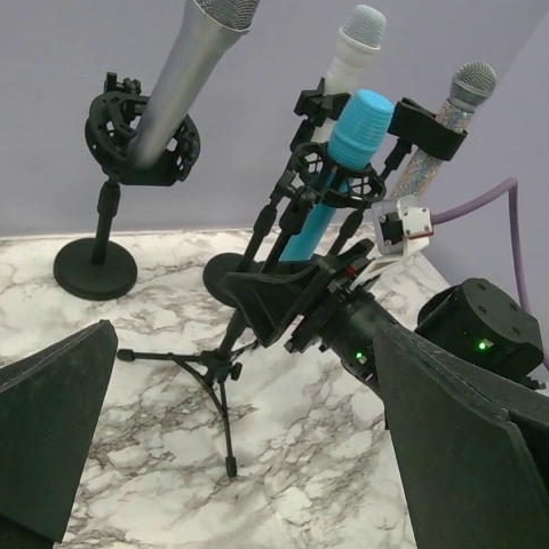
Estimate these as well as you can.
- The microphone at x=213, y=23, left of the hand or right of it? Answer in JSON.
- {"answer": "left"}
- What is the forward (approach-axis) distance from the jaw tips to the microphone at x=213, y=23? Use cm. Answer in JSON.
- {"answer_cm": 24.7}
